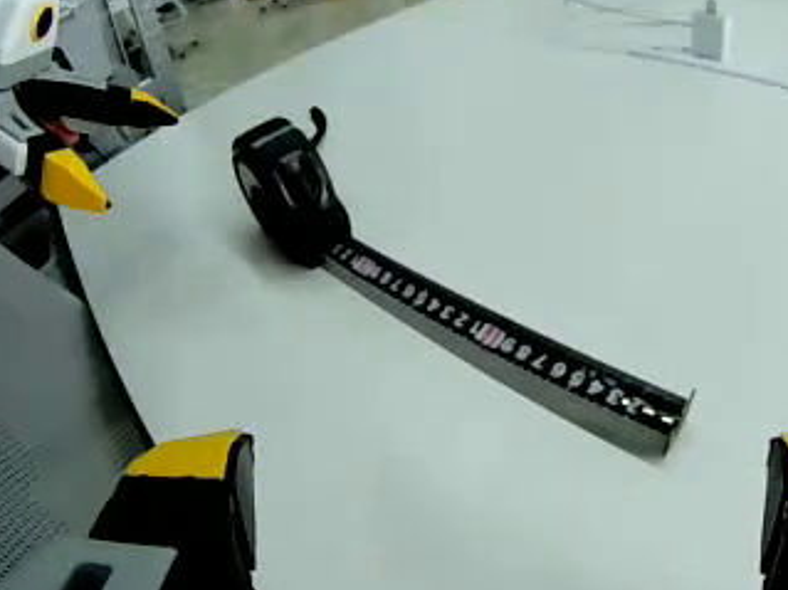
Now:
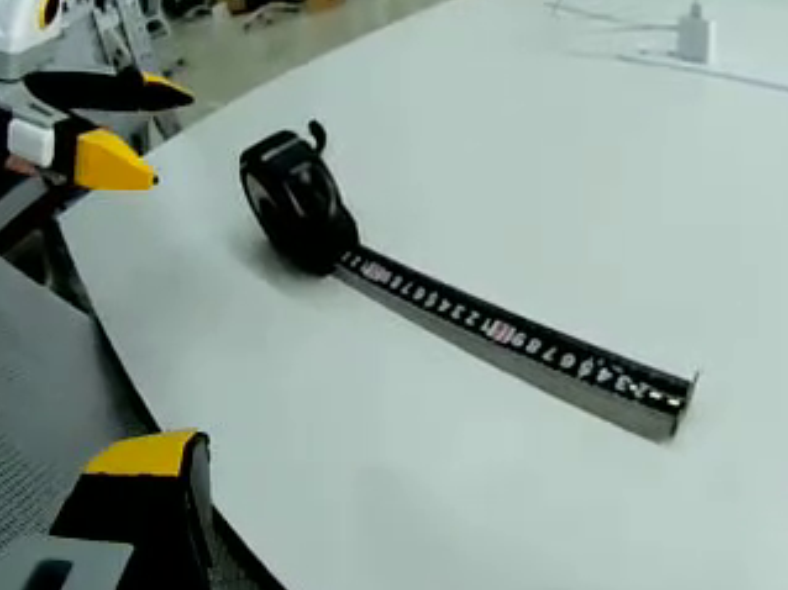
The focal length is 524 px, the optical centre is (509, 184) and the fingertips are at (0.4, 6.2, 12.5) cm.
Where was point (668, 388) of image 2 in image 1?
[661, 405]
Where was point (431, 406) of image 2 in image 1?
[415, 409]
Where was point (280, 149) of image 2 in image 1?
[271, 136]
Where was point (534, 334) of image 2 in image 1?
[525, 340]
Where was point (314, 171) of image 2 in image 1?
[305, 160]
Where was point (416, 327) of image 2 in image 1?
[404, 325]
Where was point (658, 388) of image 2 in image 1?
[651, 404]
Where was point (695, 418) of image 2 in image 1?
[688, 438]
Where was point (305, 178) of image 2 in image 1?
[294, 167]
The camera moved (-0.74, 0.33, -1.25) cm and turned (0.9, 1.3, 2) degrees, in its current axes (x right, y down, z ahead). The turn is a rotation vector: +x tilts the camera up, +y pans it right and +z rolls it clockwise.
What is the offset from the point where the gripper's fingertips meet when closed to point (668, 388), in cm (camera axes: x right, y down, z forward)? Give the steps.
Same point in image 1: (661, 405)
Lens distortion: large, but it mostly cancels out here
Corrected for the turn = (661, 405) rotated by (-0.9, -1.3, -2) degrees = (657, 408)
Shift in y = 408 - 388 = 20 px
Pixels from centre = 408 - 184 = 224 px
Depth = (focal length * move down - pixels from centre * move ahead) / shift = (524 * 0.33 - 224 * (-1.25)) / 20 = (172.92 - (-280)) / 20 = 452.92 / 20 = 22.6 cm
Right of the camera ≈ 7.5 cm
Down from the camera ≈ 9.7 cm
From the fingertips = (right, down, depth) - fingertips = (7.5, 9.7, 22.6) - (0.4, 6.2, 12.5) = (7.1, 3.5, 10.1) cm
Between the fingers? no
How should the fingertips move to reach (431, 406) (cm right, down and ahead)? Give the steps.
Same point in image 1: (415, 409)
Lens distortion: large, but it mostly cancels out here
Corrected for the turn = (415, 409) rotated by (-0.9, -1.3, -2) degrees = (410, 423)
Shift in x = 410 - 431 = -21 px
Pixels from centre = 410 - 509 = -99 px
Depth = (focal length * move right - pixels from centre * move ahead) / shift = (524 * (-0.74) - (-99) * (-1.25)) / (-21) = (-387.76 - 123.75) / (-21) = -511.51 / (-21) = 24.4 cm
Right of the camera ≈ -3.9 cm
Down from the camera ≈ 11.1 cm
From the fingertips = (right, down, depth) - fingertips = (-3.9, 11.1, 24.4) - (0.4, 6.2, 12.5) = (-4.3, 4.9, 11.9) cm
Between the fingers? no
